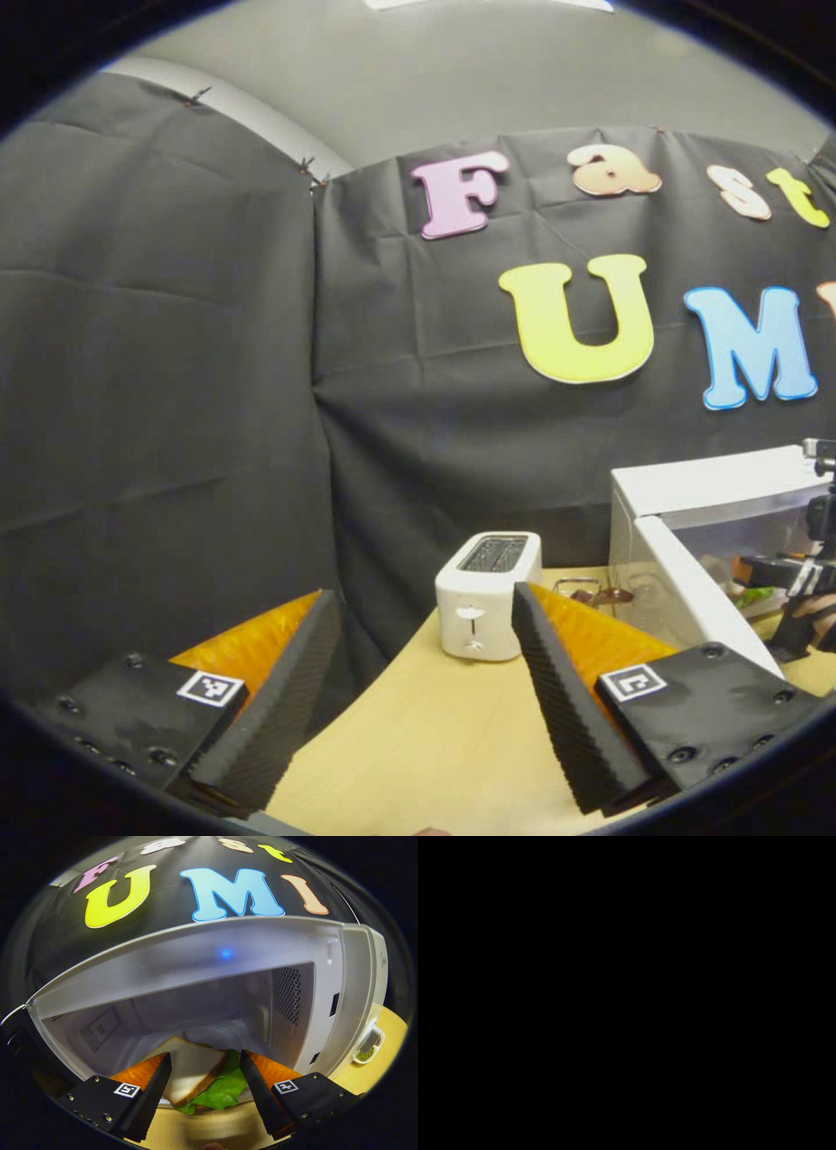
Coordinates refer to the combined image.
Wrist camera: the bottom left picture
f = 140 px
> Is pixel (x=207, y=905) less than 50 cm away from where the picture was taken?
yes
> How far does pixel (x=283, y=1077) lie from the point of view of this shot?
~8.1 cm
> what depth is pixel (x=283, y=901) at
~38.2 cm
